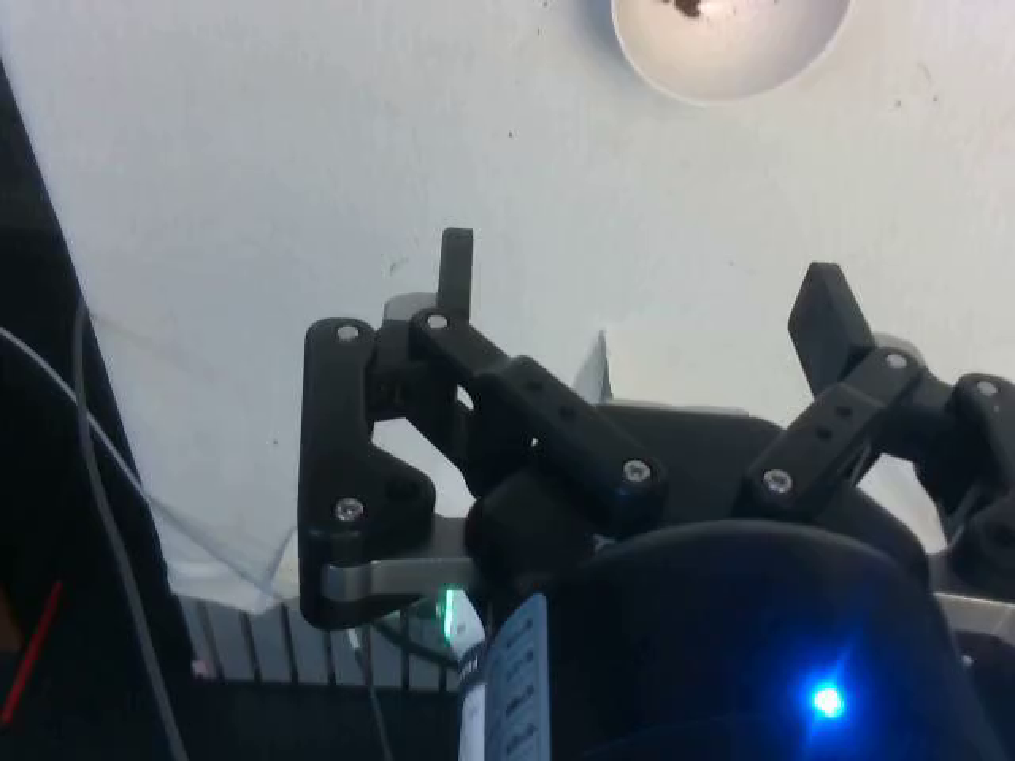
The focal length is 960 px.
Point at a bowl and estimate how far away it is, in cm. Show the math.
Pixel: (730, 38)
Edges: (622, 51), (823, 51)
Apparent span = 823 − 622 = 201 px
Physical span ≈ 10.2 cm
Depth = focal length × physical span ÷ apparent span = 960 × 10.2 ÷ 201 = 48.7 cm
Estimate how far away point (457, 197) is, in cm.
62.4
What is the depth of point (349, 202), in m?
0.63
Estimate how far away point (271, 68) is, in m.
0.57
